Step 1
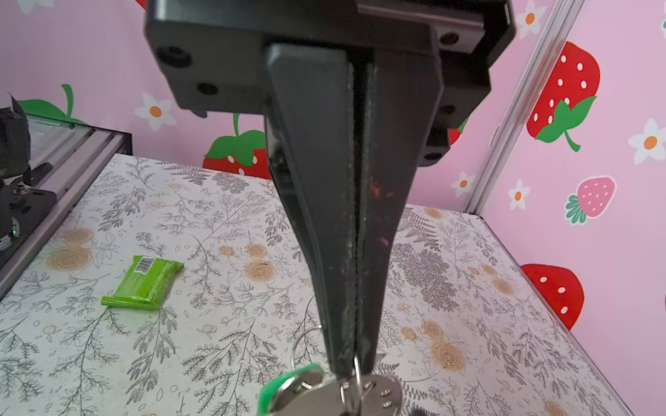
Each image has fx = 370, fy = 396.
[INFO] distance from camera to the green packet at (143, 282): 16.8 inches.
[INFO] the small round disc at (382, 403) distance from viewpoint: 4.5 inches.
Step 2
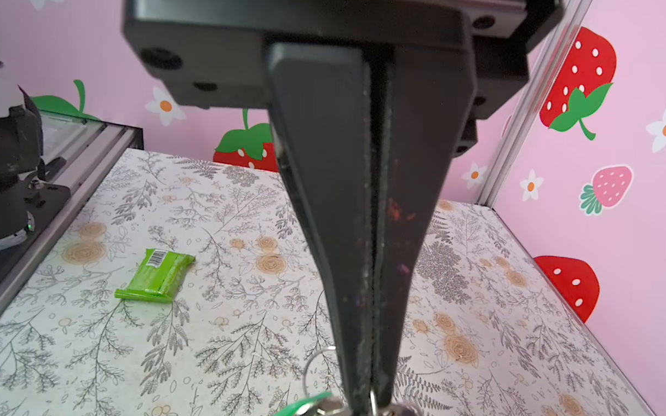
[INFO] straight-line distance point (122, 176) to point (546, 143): 29.5 inches.
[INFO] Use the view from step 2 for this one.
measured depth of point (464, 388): 15.5 inches.
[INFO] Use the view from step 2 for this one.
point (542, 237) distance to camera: 26.6 inches.
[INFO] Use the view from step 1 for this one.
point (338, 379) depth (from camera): 4.1 inches.
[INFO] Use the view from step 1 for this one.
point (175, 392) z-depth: 13.7 inches.
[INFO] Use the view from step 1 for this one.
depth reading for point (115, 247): 19.0 inches.
